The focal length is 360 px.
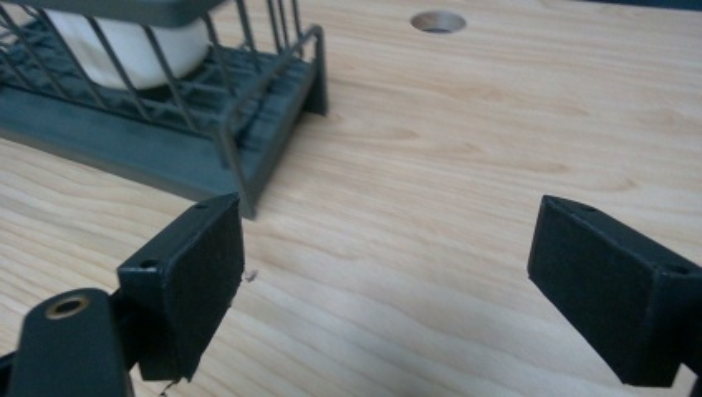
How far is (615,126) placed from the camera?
0.22 m

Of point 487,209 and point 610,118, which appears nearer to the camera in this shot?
point 487,209

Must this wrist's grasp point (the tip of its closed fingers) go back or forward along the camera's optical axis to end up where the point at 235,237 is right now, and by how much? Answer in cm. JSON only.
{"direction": "back", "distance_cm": 2.4}

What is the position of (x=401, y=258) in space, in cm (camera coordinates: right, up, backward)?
(2.3, -2.8, -16.4)

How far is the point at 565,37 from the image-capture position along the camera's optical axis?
297 mm

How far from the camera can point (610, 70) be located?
0.857 ft

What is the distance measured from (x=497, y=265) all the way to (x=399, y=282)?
0.146 ft

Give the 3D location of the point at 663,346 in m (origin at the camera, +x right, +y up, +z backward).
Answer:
(0.055, -0.026, -0.063)

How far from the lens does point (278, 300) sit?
6.01 inches

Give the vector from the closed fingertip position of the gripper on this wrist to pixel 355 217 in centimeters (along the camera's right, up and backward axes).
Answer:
(-0.6, -0.3, -6.8)

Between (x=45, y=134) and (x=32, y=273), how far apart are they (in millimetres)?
92

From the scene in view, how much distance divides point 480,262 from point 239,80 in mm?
160

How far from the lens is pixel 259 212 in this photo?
185 millimetres

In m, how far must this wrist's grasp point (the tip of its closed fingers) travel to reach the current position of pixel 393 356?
0.06

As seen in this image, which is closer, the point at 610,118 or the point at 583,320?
the point at 583,320

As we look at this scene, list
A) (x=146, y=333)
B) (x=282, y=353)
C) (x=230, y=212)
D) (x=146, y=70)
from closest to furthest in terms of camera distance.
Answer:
(x=146, y=333)
(x=230, y=212)
(x=282, y=353)
(x=146, y=70)

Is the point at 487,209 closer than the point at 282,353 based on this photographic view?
No

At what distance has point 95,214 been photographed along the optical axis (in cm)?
18.9

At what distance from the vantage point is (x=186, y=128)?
0.640ft

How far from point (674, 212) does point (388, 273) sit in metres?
0.14

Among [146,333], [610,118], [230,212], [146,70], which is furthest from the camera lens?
[610,118]

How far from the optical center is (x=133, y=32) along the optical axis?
158mm

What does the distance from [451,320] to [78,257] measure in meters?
0.17

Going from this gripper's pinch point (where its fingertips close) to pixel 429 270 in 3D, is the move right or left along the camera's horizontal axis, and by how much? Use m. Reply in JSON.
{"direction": "right", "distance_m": 0.026}

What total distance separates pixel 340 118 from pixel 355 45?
10.2 cm

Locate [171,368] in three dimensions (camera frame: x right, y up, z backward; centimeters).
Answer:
(-3.2, -3.1, -6.5)

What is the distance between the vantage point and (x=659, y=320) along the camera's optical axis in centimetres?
6.2
